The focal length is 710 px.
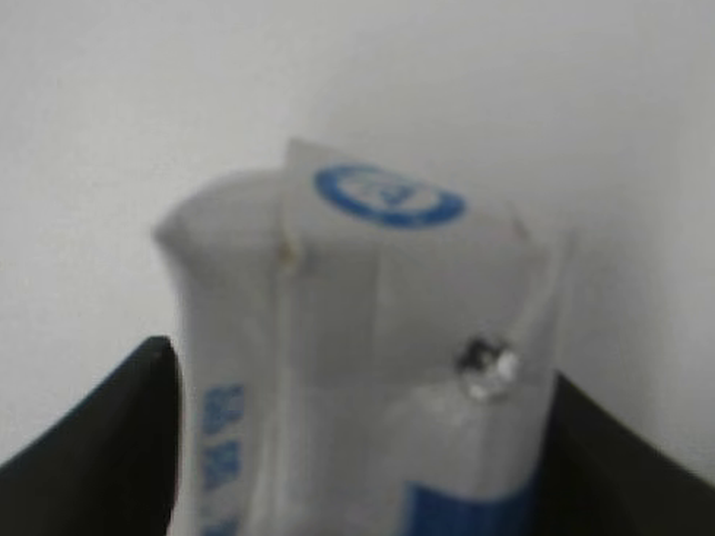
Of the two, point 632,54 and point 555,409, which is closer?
point 555,409

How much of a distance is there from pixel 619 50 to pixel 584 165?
22 millimetres

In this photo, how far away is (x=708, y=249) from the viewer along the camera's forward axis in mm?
139

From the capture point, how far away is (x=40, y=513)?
7.1cm

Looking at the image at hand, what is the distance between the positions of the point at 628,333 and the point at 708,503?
68 millimetres

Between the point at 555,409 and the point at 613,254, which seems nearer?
the point at 555,409

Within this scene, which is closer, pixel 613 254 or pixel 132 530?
pixel 132 530

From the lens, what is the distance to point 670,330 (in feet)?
0.46

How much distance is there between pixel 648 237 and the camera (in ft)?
0.45

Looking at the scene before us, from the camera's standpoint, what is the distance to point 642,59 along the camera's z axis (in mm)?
134

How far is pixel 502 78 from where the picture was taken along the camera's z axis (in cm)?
13.3

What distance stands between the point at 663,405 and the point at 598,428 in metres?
0.06

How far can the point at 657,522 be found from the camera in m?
0.07

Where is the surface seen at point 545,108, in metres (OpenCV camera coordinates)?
(0.035, -0.030, 0.134)

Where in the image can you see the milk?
(361,343)

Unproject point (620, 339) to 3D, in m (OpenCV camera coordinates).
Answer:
(0.050, 0.014, 0.140)

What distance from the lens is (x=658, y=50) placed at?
0.13m

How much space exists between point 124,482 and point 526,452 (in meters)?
0.05
